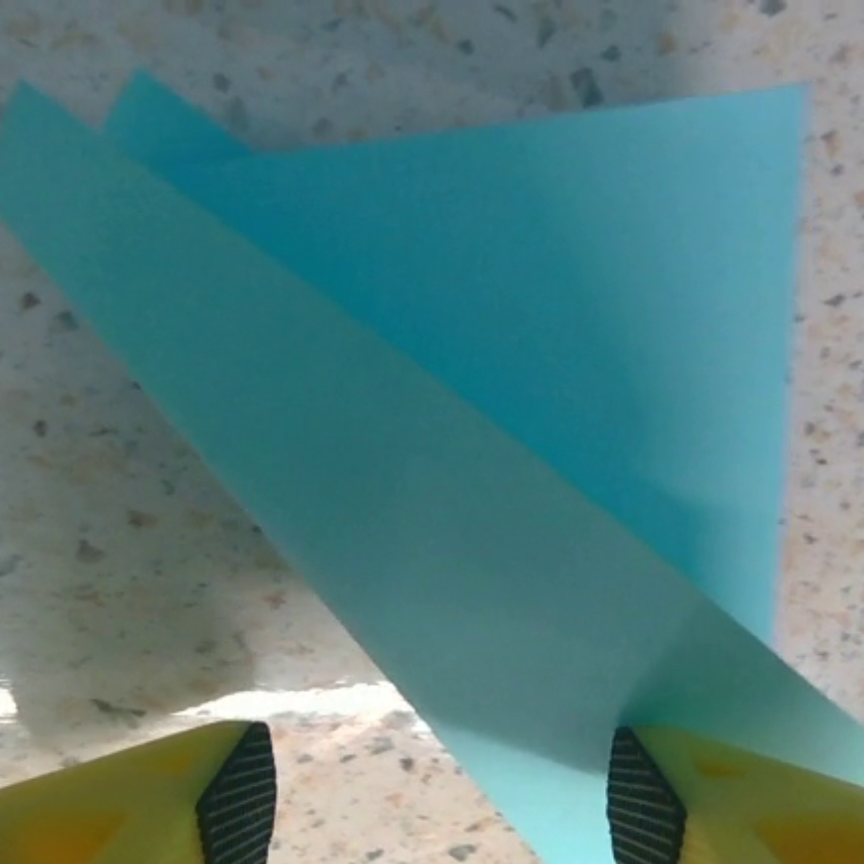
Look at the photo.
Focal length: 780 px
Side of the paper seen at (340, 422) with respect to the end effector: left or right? left
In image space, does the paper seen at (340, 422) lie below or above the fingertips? above
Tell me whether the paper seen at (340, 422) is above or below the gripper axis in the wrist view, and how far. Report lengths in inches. 1.5 up
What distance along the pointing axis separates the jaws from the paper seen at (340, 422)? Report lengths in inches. 0.6
